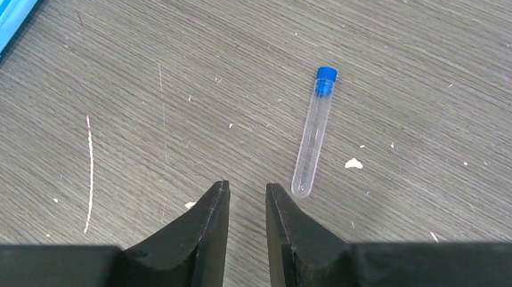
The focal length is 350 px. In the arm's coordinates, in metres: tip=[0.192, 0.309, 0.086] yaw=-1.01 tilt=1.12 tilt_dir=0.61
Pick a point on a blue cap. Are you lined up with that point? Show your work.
Blue cap: pixel (326, 75)
Going straight down, the gripper lands at: (260, 205)
Gap right in the image ≈ 0.043 m
Gap up in the image ≈ 0.079 m
Image right, in the arm's axes = (cos(yaw), sin(yaw)) = (cos(-1.01), sin(-1.01)) = (0.532, -0.847)
Image up, in the arm's axes = (-sin(yaw), cos(yaw)) = (0.847, 0.532)
Move = gap right × image right + gap up × image up = 0.043 × (0.532, -0.847) + 0.079 × (0.847, 0.532) = (0.090, 0.006) m
New position = tip + move = (0.192, 0.309) + (0.090, 0.006) = (0.282, 0.315) m
Length of the move = √(0.090² + 0.006²) = 0.090 m
Lined up (within 0.02 m)? 0.090 ≥ 0.02, so no
